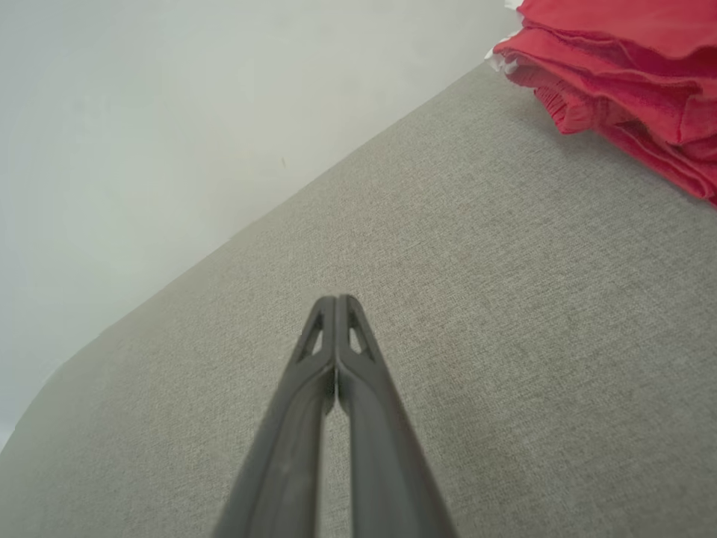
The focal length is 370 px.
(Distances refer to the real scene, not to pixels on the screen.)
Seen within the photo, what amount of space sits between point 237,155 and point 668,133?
0.57m

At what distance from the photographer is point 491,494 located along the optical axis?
136mm

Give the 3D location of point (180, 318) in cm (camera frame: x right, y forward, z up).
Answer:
(-18.1, 36.5, -5.0)

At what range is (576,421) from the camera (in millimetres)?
136

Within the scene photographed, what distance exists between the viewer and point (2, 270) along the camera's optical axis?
0.67m

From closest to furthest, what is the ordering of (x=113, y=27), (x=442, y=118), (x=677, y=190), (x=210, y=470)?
1. (x=677, y=190)
2. (x=210, y=470)
3. (x=442, y=118)
4. (x=113, y=27)

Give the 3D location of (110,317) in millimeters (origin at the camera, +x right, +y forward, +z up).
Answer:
(-527, 758, -102)

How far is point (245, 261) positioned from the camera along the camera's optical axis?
0.37 meters

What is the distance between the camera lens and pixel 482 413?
15.5 centimetres

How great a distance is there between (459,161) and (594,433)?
201 mm

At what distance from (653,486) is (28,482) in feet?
1.63

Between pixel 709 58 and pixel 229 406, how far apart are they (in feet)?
0.95

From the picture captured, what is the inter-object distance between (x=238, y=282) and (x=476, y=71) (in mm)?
322

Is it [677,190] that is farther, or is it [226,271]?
[226,271]

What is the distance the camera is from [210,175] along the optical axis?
2.031 feet

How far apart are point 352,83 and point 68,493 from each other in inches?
23.14

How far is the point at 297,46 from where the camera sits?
531 mm

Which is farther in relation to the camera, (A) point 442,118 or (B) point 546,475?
(A) point 442,118

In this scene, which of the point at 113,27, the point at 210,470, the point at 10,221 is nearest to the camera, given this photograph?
the point at 210,470

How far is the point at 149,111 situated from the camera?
0.56 m

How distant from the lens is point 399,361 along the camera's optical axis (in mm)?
190

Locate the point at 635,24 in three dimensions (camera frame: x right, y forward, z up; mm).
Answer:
(123, 168, 108)

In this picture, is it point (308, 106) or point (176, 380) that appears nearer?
point (176, 380)
